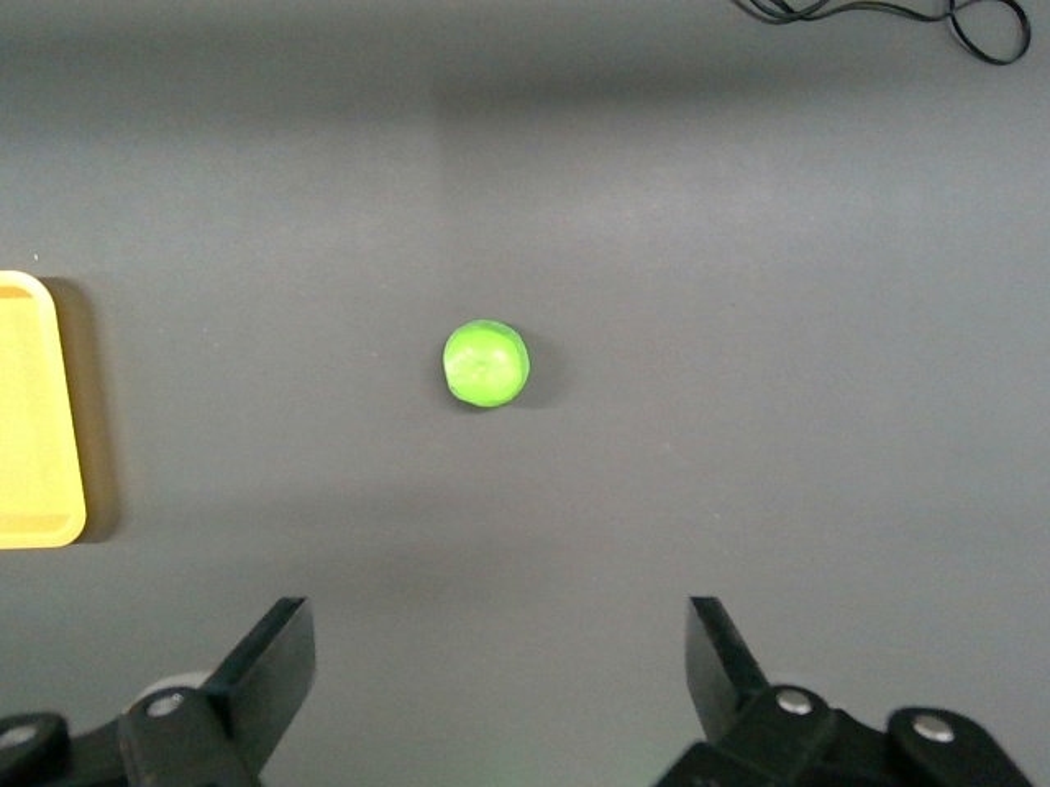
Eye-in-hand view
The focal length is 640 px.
### 10 centimetres wide hole, the apple pass or not
Answer in JSON.
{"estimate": true}

### What's the distance to the tray from the camera position (cm)? Answer in JSON.
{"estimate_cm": 61.7}

### Give the 3D distance separating the apple near column 486, row 361 and the tray near column 31, row 412. Give it in cm. Answer in JSON.
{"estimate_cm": 46.2}

